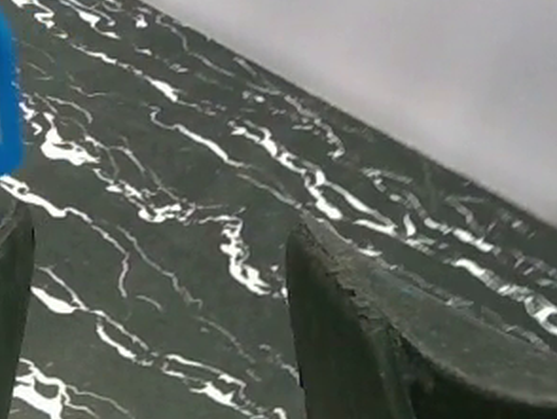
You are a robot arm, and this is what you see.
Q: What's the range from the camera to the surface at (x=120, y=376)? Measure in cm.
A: 38.3 cm.
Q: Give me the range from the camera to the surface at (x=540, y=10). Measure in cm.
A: 61.9 cm.
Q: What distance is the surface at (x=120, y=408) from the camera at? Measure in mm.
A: 369 mm.
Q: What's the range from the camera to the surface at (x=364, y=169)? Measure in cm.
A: 61.0 cm.
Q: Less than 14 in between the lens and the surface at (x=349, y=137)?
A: No.
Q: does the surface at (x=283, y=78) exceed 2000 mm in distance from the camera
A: No.
